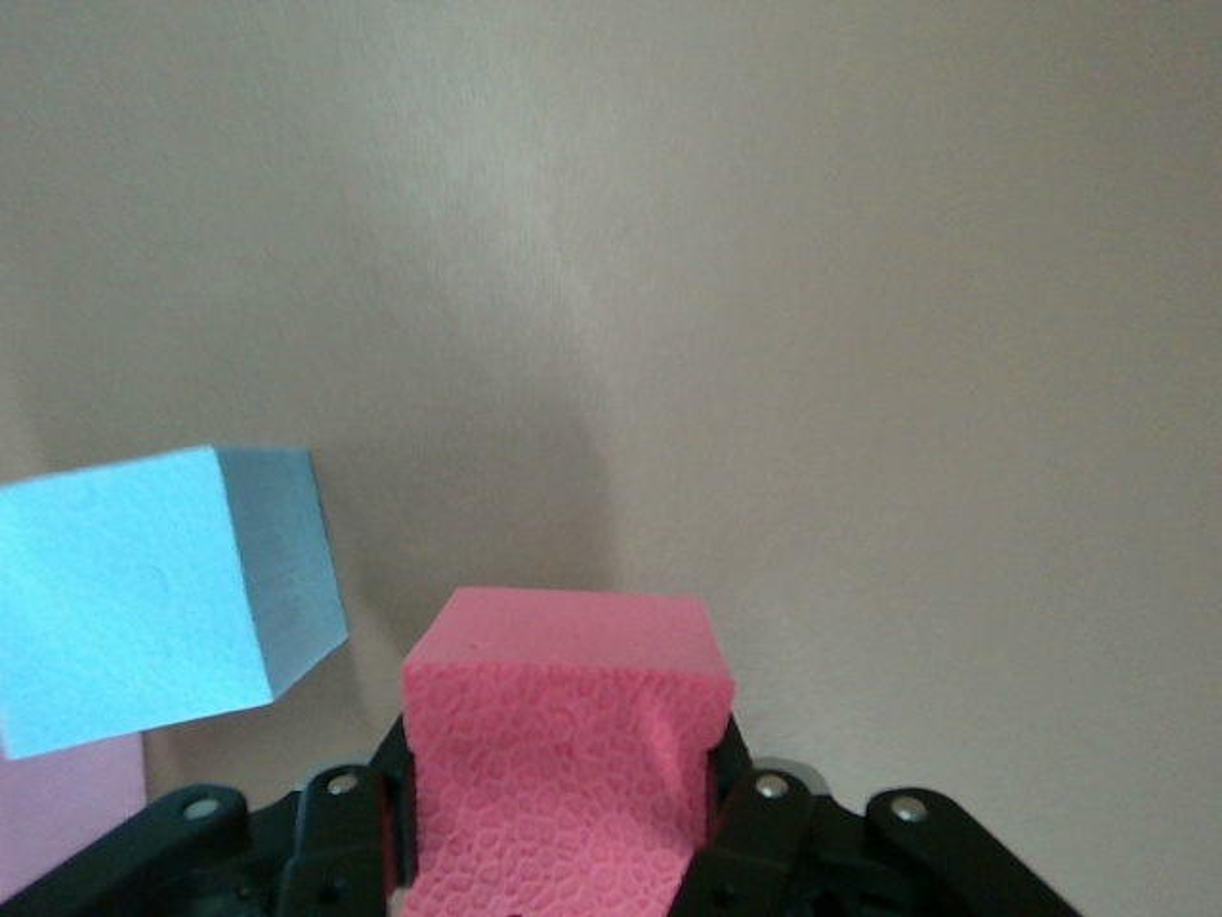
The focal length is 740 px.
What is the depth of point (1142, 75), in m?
0.239
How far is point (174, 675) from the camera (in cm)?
16.5
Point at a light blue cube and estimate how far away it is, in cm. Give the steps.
Pixel: (163, 593)
Edge pixels: (127, 463), (181, 721)
Size in pixels = √((181 − 127)² + (721 − 463)²) = 264 px
Real size ≈ 5.9 cm
Distance = focal length × real size / size in pixels = 740 × 5.9 / 264 = 16.5 cm
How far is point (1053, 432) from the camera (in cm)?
24.1
